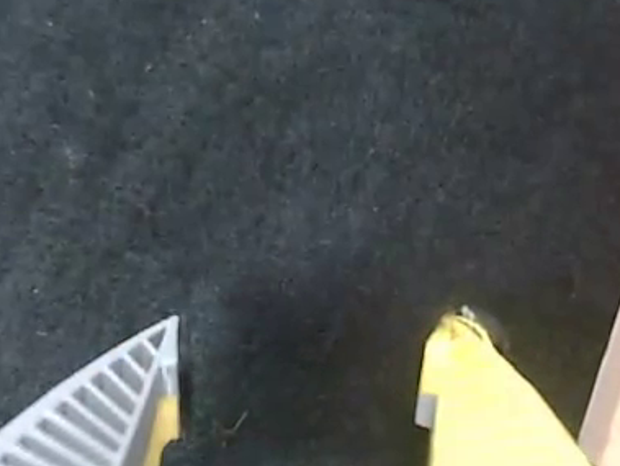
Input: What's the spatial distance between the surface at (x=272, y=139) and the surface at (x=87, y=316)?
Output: About 0.048 meters.
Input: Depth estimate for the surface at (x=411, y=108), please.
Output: About 0.140 meters.
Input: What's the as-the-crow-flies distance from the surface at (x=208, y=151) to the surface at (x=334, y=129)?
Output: Straight line: 0.024 meters.
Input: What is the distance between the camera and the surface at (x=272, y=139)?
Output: About 0.137 meters from the camera.
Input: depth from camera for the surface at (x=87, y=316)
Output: The depth is 0.135 meters.
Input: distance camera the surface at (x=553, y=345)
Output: 0.147 meters.
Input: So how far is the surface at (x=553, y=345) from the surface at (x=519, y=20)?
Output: Estimated: 0.061 meters.
